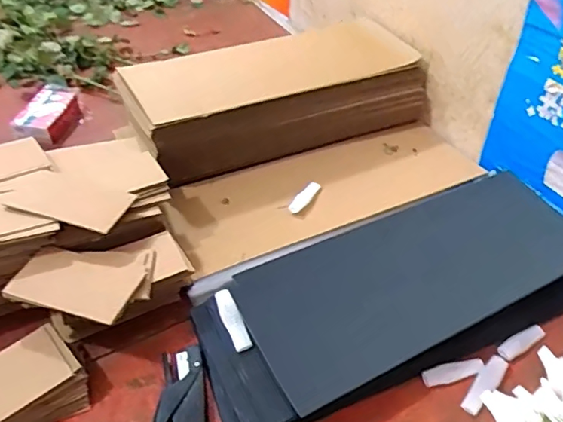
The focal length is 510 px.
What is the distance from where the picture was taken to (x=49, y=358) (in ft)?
2.169

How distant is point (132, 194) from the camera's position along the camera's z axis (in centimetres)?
75.8

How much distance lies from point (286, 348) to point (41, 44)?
40.73 inches

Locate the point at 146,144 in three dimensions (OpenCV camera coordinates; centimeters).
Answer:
(-21.5, -10.9, 86.7)

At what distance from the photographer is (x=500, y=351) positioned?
689 mm

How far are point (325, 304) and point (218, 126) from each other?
1.203ft

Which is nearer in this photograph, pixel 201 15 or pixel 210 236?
pixel 210 236

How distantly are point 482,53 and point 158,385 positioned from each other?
0.780 meters

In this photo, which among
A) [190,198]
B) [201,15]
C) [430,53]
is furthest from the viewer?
[201,15]

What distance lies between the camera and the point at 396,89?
1017 mm

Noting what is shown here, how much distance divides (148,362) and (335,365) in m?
0.252

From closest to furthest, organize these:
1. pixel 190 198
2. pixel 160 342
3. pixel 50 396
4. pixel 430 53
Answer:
pixel 50 396 < pixel 160 342 < pixel 190 198 < pixel 430 53

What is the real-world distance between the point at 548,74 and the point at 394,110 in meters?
0.331

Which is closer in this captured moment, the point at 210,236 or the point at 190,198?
the point at 210,236

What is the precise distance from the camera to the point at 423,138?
3.496 ft

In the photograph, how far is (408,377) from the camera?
667 millimetres

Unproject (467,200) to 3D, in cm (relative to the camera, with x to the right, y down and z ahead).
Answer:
(32.9, -1.8, 86.5)

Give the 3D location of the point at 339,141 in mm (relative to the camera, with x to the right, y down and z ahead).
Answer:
(120, -143, 1035)

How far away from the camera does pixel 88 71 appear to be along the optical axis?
128.1 cm

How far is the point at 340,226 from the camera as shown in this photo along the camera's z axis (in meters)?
0.842

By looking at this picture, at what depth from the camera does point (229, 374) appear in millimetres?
668

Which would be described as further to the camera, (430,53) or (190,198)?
(430,53)

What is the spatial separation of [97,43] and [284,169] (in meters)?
0.690
